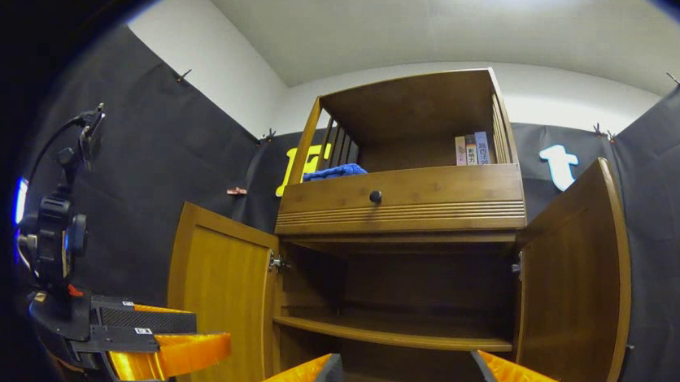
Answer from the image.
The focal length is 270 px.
Is pixel 205,127 nearer the camera than pixel 378,71 is? (yes/no)
Yes.

Is pixel 394,128 nearer the camera than pixel 244,340 is? (yes/no)
No.

Is pixel 237,112 nearer the camera than pixel 211,143 is? (yes/no)
No.

I'd like the distance from the camera to pixel 438,249. Give it in feet. A rough figure will do.
2 ft.

